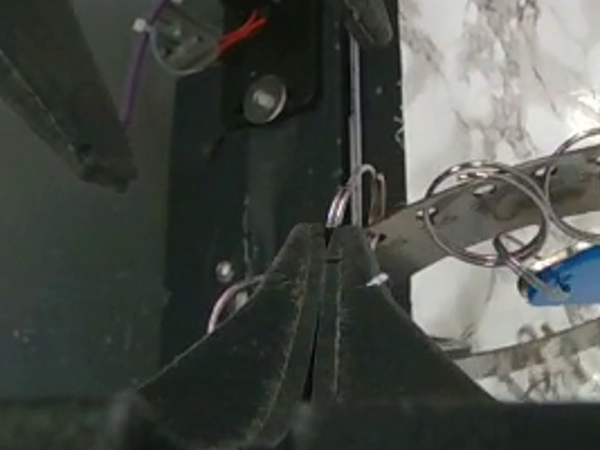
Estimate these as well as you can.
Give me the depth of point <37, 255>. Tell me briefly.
That's 0.611 m.
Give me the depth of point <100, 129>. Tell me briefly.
That's 0.145 m.
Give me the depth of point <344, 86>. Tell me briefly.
That's 0.492 m.
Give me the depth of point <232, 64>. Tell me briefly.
That's 0.539 m.
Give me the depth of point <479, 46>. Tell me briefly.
That's 0.444 m.
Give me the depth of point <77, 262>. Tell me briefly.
That's 0.584 m.
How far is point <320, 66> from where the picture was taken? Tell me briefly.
Depth: 0.499 m.
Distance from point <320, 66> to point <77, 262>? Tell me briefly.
About 0.208 m.
